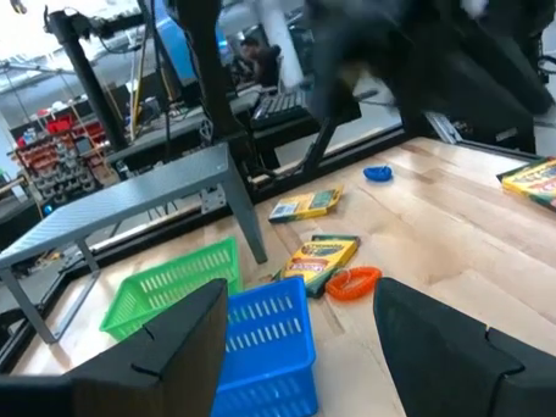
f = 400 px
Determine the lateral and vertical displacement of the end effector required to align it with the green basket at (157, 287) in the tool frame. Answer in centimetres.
Left: 14.9 centimetres, down: 18.8 centimetres.
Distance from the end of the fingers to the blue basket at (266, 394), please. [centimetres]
18.4 centimetres.
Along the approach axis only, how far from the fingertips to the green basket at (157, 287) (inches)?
13.4 inches.
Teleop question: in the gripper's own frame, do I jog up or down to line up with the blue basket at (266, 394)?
Down.
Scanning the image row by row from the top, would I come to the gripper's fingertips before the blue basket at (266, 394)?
Yes.
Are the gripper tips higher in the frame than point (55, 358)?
Yes.
